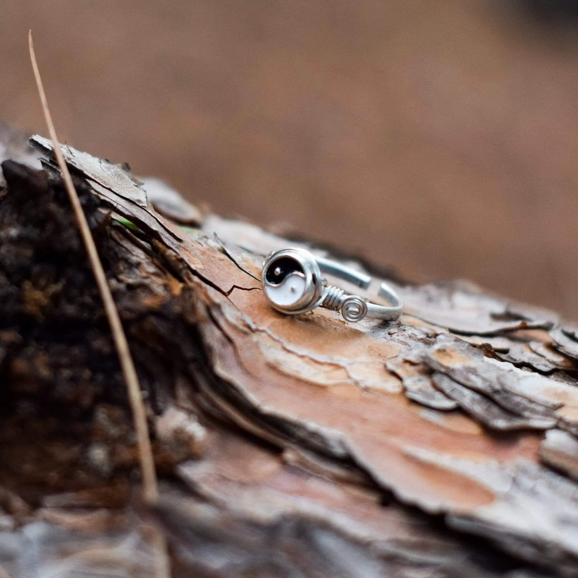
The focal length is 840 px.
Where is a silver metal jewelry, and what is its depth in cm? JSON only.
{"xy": [314, 291], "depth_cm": 10.8}
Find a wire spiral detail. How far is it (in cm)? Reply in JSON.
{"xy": [344, 303], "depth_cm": 11.1}
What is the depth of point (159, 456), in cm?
8.6
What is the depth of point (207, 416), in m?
0.089
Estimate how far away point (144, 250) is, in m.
0.097
